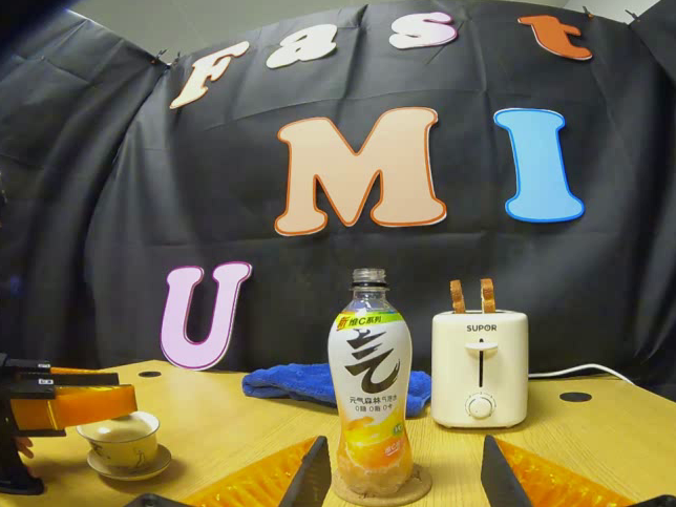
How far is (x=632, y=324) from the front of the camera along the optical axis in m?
0.548

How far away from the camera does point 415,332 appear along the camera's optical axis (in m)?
0.727

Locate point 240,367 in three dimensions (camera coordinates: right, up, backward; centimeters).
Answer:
(-27.6, -33.4, -84.3)

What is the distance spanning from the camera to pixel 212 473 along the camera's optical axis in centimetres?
26.2

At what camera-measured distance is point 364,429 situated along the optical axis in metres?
0.223

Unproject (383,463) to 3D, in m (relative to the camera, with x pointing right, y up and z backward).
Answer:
(0.027, -0.184, -0.215)

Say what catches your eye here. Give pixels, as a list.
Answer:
- water bottle (371, 385)
- teacup (126, 440)

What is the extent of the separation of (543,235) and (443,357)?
18.71 inches

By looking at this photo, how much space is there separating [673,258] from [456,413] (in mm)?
721

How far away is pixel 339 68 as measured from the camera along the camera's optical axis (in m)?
0.887

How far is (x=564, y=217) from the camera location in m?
0.650

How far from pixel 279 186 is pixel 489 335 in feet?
2.236

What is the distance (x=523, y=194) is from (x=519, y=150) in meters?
0.133

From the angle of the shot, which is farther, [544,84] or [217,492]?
[544,84]

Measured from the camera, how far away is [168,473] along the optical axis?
0.248m

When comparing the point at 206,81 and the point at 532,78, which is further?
the point at 206,81

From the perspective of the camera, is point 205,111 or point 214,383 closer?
point 214,383

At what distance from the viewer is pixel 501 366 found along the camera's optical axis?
35.0cm
